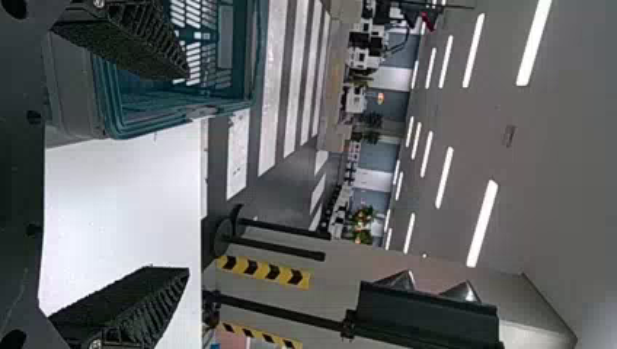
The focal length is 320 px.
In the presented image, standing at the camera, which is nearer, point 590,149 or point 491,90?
point 590,149

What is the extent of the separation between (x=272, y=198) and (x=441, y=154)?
14.426 ft

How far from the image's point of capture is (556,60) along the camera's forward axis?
296.4 cm

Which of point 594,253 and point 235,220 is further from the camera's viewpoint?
point 235,220

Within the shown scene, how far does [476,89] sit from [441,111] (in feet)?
7.741

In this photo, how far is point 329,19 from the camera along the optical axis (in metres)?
5.768

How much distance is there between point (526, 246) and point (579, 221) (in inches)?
29.01

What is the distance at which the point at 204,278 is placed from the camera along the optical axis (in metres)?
2.479

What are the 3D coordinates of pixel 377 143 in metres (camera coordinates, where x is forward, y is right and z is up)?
(11.958, 2.608, 1.132)

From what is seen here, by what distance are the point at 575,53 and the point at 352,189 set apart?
9864mm

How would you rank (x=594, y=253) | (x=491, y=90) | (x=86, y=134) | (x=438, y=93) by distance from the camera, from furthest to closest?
1. (x=438, y=93)
2. (x=491, y=90)
3. (x=594, y=253)
4. (x=86, y=134)

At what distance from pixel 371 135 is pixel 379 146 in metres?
0.478

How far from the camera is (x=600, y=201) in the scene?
2156 mm

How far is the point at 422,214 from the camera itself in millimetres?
7616

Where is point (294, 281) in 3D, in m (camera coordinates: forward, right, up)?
(2.513, -0.111, -0.865)

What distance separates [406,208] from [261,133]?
307.36 inches

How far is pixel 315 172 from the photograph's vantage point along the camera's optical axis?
23.240 feet

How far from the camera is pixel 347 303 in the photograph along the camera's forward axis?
251.5 cm

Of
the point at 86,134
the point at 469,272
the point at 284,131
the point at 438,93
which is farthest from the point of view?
the point at 438,93

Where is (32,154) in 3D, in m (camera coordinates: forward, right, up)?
(0.125, -0.110, 0.007)

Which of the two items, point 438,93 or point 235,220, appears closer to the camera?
point 235,220

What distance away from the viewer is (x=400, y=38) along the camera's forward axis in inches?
456.51

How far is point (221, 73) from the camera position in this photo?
0.492 meters
